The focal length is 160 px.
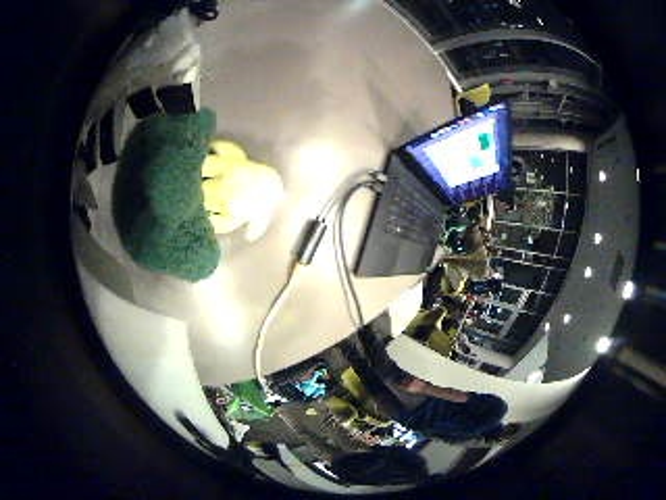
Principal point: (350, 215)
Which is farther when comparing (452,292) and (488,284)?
(488,284)

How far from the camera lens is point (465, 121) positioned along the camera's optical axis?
20.0cm

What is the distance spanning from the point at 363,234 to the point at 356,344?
1.58 metres

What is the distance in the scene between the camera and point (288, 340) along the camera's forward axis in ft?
0.65

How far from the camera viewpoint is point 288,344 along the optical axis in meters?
0.20

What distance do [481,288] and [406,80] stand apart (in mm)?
5533

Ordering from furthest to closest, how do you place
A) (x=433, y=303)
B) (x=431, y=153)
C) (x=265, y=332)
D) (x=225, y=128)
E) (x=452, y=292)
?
(x=452, y=292)
(x=433, y=303)
(x=431, y=153)
(x=265, y=332)
(x=225, y=128)

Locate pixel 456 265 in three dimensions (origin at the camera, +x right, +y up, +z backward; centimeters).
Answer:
(86.1, -47.4, -110.7)

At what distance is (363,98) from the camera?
0.810ft

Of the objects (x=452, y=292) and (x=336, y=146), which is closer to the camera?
(x=336, y=146)

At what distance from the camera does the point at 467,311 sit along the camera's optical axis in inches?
73.03

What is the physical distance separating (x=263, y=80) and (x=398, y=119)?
28.1 cm

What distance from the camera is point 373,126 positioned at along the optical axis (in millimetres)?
270

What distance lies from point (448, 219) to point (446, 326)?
3942 millimetres

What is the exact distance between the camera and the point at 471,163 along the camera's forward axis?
0.29 metres

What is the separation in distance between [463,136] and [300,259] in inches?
13.19

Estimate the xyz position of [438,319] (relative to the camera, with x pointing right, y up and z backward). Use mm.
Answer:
(1191, -1567, -1725)

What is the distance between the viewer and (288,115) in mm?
173

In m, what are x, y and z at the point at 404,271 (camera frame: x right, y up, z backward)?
(0.130, -0.161, -0.370)

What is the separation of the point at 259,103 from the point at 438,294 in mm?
2664

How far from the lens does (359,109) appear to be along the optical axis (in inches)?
9.59

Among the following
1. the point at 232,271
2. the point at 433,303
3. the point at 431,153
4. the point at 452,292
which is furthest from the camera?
the point at 452,292
